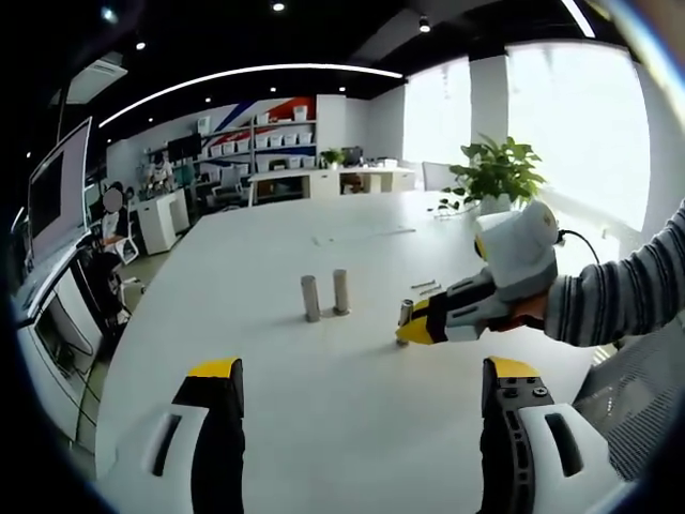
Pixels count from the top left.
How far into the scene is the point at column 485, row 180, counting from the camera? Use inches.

28.2in

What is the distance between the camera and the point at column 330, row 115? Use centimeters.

464.0cm

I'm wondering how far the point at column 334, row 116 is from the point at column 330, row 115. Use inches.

4.3in

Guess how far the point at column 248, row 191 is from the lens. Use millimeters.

3949mm

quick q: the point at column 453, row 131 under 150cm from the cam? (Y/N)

N

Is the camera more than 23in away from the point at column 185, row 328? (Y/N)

N

